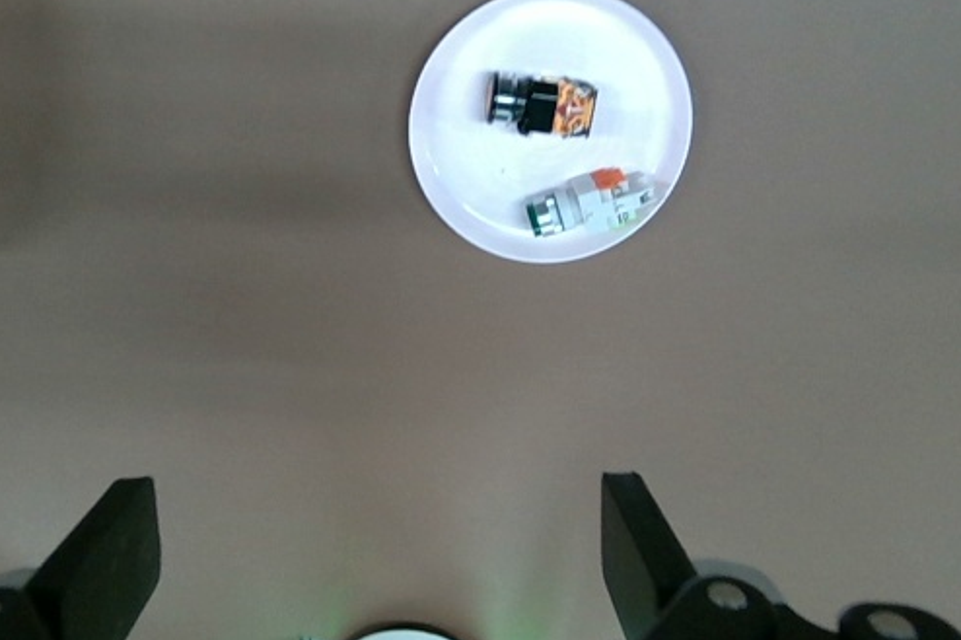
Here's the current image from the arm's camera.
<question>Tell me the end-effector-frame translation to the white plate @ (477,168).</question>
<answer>4.8 cm right, 5.0 cm up, 36.3 cm forward</answer>
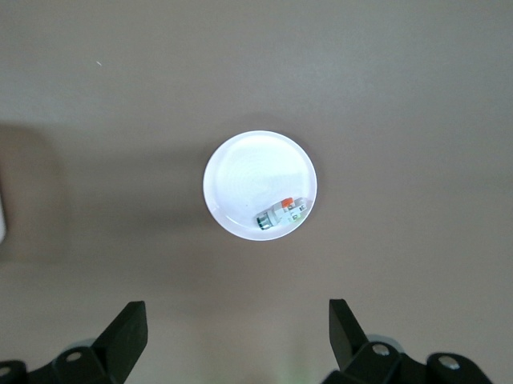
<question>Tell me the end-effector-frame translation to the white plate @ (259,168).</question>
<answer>1.6 cm right, 6.0 cm up, 35.6 cm forward</answer>
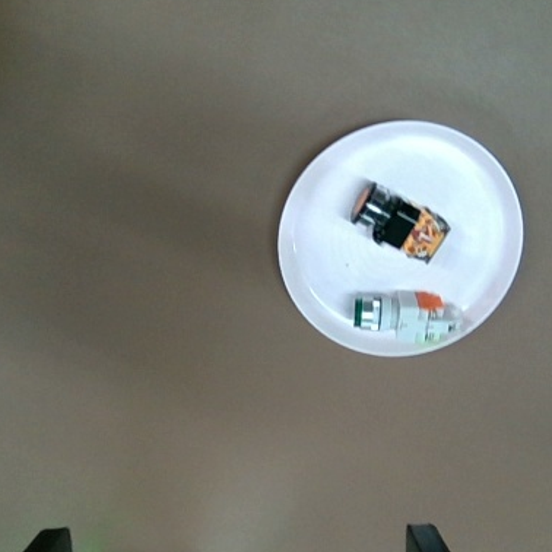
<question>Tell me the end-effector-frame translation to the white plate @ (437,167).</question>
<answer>13.2 cm right, 15.0 cm up, 27.1 cm forward</answer>
